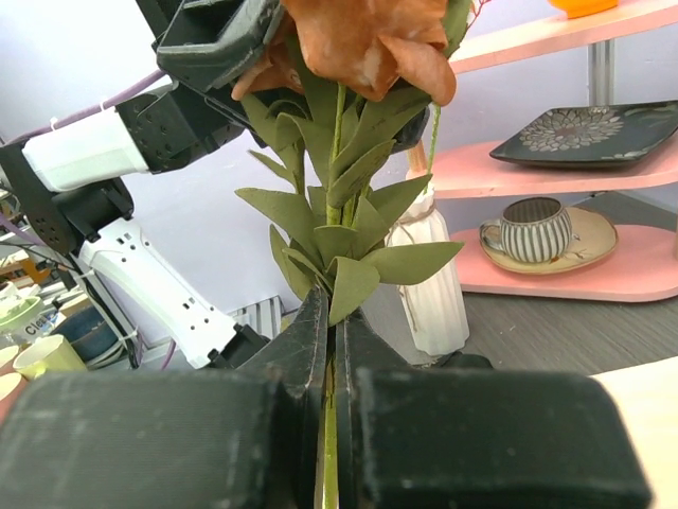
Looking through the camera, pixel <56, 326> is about 80.2 cm away.
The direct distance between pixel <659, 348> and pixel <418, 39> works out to 54.5 cm.
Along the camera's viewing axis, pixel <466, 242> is 75.9 cm out.
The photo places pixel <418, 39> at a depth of 11.3 cm.
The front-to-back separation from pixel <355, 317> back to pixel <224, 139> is 19.0 cm.
